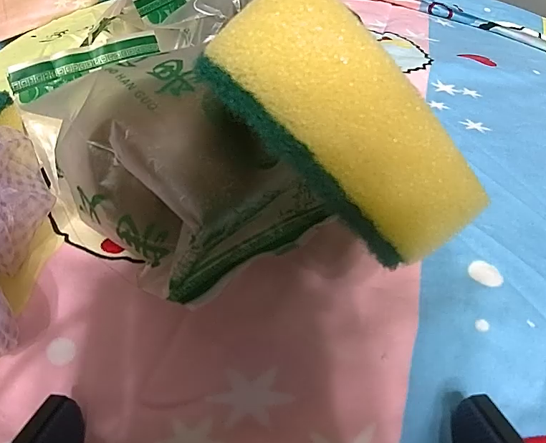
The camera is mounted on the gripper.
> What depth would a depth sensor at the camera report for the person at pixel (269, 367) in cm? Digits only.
Not in this picture
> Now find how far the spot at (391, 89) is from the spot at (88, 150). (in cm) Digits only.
8.1
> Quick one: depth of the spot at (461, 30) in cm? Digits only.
32.0
